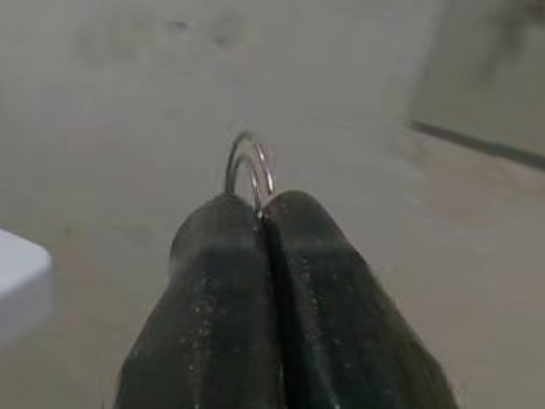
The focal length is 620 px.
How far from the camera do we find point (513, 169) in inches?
14.59

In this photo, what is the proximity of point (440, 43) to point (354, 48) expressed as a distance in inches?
2.00

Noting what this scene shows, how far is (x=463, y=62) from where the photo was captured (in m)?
0.363

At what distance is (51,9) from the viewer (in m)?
0.467

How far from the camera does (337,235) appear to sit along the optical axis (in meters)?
0.082

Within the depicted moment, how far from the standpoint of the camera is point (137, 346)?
0.065 m

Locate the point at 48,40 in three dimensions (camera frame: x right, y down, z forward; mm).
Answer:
(-181, -132, 477)

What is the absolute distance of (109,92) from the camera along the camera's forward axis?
18.53 inches

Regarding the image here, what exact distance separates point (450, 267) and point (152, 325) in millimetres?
363

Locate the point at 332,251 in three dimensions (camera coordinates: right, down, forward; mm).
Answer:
(7, 6, 77)

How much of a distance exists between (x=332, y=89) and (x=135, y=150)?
0.169 m

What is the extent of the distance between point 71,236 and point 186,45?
8.42 inches

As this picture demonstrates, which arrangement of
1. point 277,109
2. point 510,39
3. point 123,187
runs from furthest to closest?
point 123,187 → point 277,109 → point 510,39

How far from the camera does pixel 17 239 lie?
0.407m

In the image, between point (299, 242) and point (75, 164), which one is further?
point (75, 164)

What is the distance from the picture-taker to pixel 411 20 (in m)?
0.368

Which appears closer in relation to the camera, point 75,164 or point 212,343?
point 212,343
